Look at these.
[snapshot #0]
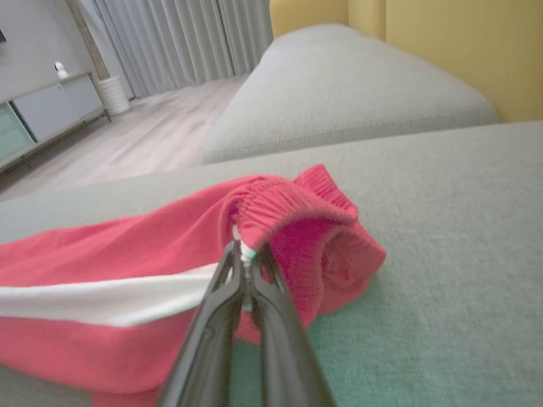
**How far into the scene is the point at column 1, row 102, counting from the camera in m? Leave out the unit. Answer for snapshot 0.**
1.70

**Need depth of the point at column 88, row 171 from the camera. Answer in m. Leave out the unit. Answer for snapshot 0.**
1.64

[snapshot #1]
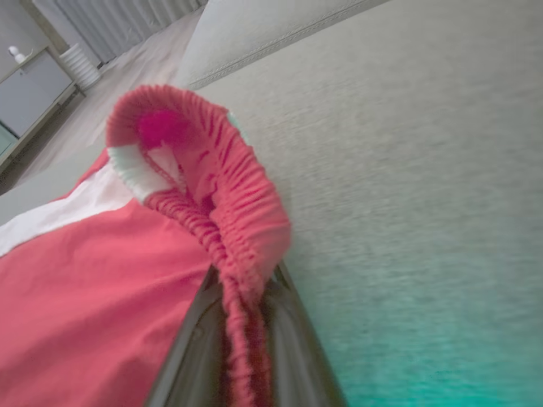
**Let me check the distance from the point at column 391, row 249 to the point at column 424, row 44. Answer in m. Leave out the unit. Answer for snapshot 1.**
0.14

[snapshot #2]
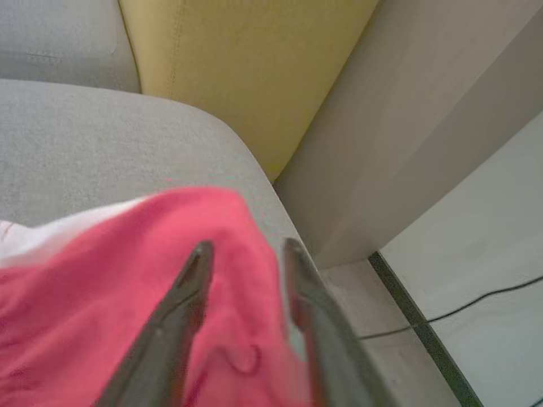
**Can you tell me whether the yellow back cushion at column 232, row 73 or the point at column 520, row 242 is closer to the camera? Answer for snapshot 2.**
yellow back cushion at column 232, row 73

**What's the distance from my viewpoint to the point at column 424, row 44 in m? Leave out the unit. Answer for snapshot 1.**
0.17

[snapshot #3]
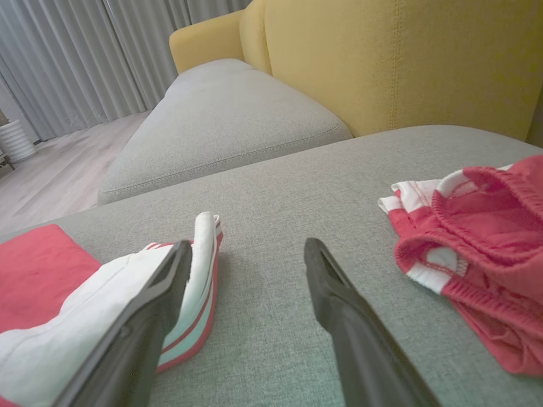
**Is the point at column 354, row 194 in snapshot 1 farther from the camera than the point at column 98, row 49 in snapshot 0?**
No.

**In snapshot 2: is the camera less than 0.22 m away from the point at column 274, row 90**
No.

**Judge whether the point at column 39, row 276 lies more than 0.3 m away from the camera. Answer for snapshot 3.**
No.

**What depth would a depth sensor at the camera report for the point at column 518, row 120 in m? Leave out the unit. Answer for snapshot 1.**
0.11

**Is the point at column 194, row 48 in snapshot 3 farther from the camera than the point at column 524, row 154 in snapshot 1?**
Yes.

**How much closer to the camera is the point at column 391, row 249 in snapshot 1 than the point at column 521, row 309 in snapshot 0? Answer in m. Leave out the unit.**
0.04

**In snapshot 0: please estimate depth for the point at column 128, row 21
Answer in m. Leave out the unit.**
3.25

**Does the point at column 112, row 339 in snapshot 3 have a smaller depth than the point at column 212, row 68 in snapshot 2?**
Yes.

